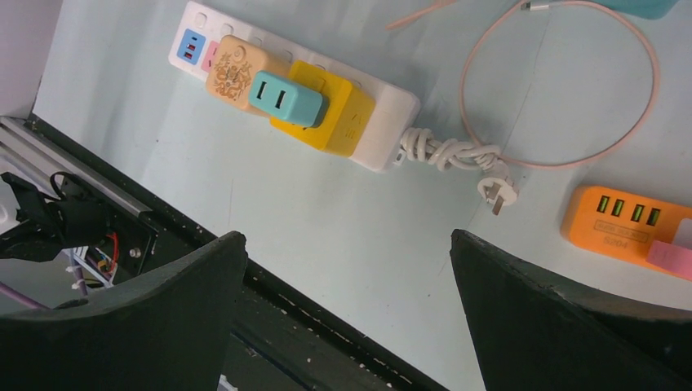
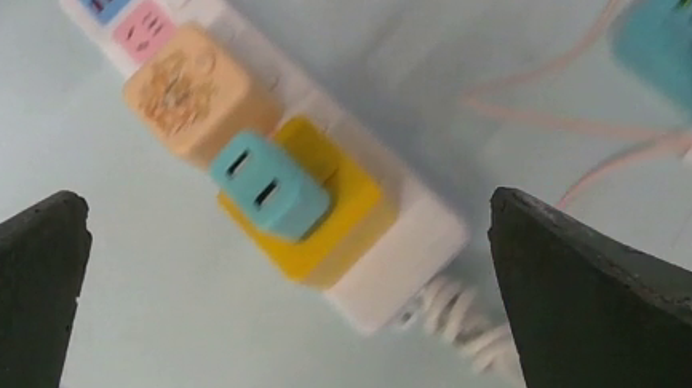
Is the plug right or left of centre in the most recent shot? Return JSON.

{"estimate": "left"}

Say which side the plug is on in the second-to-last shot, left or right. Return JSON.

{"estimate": "right"}

